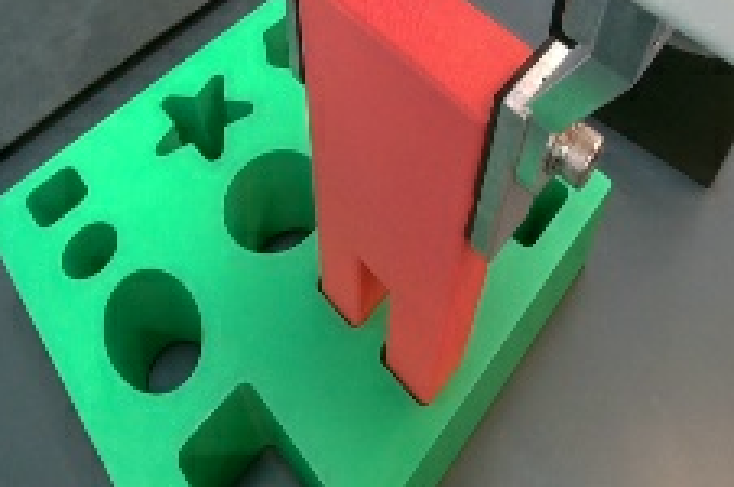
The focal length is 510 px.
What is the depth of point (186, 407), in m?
0.202
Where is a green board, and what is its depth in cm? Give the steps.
Position in the image: (154, 232)
Opposite edges: (41, 169), (459, 450)
Apparent size = sqrt((459 - 41)^2 + (450 - 169)^2) = 504 px
Actual size: about 23.6 cm
Depth = focal length * actual size / apparent size = 510 * 23.6 / 504 = 23.9 cm
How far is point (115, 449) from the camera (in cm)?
19.5
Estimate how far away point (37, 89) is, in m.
0.365
